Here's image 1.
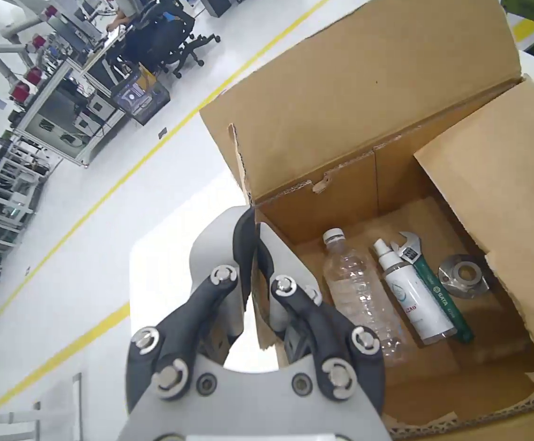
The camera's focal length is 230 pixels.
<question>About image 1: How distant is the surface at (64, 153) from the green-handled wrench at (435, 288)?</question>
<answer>3900 mm</answer>
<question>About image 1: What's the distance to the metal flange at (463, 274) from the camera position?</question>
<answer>262 mm</answer>
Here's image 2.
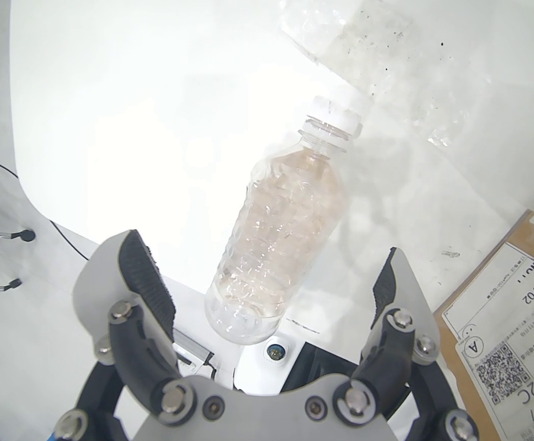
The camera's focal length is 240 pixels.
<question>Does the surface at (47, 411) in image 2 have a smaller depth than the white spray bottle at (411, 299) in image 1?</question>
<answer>no</answer>
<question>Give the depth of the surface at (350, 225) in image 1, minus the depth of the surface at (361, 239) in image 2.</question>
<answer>154 mm</answer>
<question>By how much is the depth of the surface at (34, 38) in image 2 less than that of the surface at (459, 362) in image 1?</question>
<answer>37 mm</answer>
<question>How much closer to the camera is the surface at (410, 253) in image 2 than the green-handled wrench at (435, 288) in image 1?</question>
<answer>70 mm</answer>
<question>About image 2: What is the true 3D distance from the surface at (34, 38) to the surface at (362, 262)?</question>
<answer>350 mm</answer>
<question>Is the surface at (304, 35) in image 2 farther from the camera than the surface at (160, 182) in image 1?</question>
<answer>no</answer>
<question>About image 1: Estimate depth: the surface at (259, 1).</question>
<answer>2406 mm</answer>
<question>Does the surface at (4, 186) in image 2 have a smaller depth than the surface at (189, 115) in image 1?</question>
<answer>yes</answer>
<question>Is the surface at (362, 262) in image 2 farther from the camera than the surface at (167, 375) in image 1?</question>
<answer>yes</answer>
